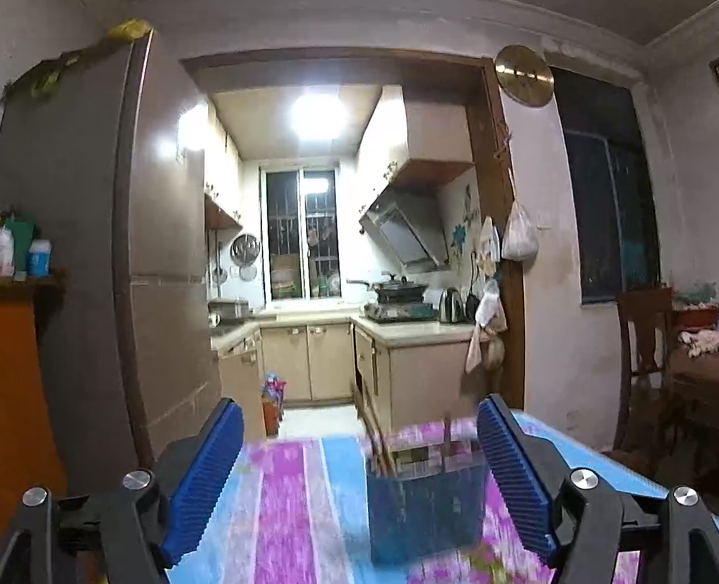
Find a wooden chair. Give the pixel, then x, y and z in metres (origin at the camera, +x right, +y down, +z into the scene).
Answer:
[643,352], at (1.544, 0.326, 1.685)

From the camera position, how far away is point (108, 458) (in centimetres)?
79.1

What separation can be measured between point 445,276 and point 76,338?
2.171 m

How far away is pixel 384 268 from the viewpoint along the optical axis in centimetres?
363.8

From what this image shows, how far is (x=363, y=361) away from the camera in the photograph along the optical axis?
102.75 inches

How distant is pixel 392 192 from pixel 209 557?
2.350 metres

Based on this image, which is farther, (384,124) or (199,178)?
(384,124)

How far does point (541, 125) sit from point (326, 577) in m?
1.973

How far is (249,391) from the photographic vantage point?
79.23 inches

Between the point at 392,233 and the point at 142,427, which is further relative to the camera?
the point at 392,233

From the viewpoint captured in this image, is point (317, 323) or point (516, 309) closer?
point (516, 309)

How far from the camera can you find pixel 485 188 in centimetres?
181.0

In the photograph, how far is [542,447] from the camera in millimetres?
89

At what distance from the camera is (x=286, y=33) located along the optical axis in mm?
1486

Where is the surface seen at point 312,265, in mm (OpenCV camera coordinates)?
(-464, -266, 3850)

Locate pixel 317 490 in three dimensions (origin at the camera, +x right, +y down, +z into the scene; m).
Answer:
(-0.068, 0.324, 0.573)

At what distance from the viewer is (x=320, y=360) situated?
3.252 metres

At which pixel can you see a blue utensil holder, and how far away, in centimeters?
(425, 507), 37.1 centimeters

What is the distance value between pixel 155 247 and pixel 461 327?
5.178 ft

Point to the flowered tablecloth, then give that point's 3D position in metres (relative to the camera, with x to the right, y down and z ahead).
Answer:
(284, 535), at (-0.102, 0.330, 0.445)
